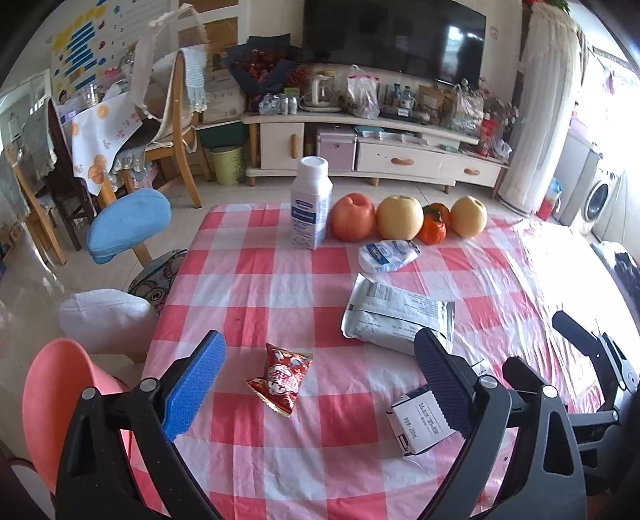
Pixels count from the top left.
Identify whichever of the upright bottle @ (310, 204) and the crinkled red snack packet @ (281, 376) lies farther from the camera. upright bottle
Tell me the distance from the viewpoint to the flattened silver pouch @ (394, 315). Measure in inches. 10.7
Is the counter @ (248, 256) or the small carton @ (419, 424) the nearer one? small carton
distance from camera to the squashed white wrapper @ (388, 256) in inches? 13.6
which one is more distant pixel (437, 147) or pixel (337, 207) pixel (437, 147)
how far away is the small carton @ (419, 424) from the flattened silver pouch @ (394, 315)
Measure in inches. 5.1
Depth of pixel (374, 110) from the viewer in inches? 44.6
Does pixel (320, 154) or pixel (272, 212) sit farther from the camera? pixel (320, 154)
